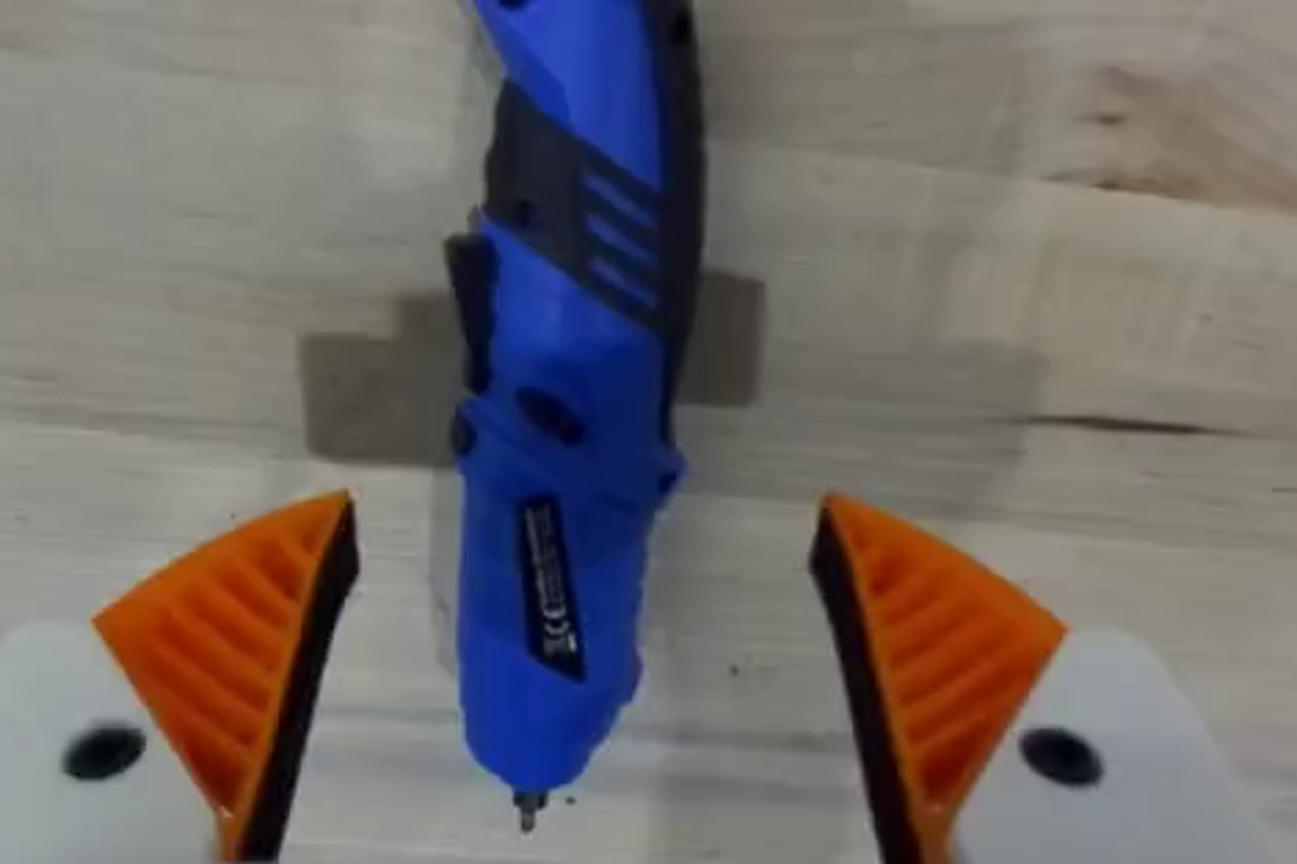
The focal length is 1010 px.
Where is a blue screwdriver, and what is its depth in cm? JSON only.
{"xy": [578, 252], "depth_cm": 20.8}
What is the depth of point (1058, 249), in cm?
24.6
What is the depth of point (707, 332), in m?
0.255
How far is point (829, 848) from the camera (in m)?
0.333
